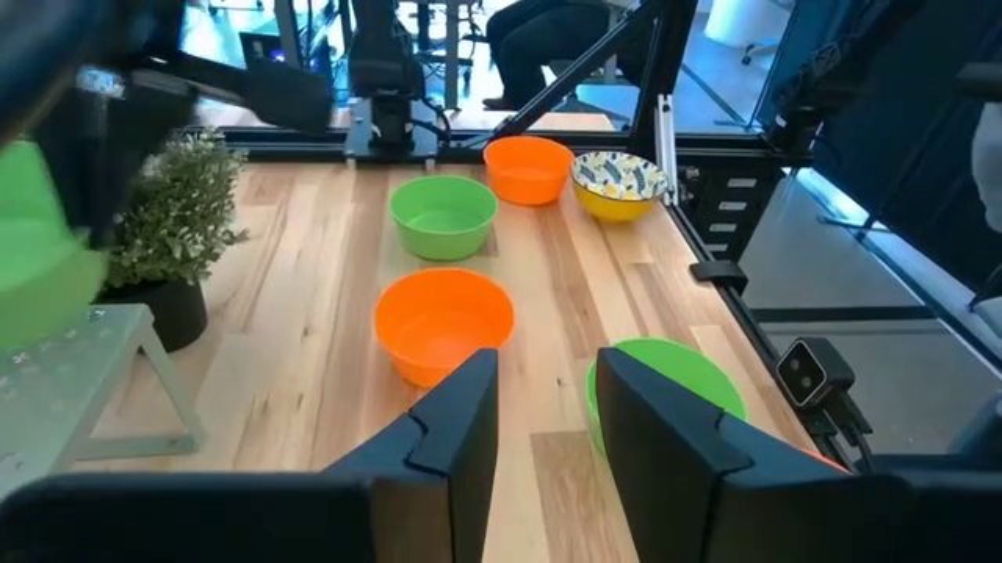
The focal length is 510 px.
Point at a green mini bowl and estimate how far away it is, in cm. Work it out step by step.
Location: (443, 205)
Edge pixels: (393, 218), (492, 218)
Size in the image = 492 − 393 = 99 px
True size ≈ 11.3 cm
Depth = focal length × true size / size in the image = 510 × 11.3 / 99 = 58.2 cm
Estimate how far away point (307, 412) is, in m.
0.40
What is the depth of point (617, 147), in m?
0.78
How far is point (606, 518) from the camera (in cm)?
35.1
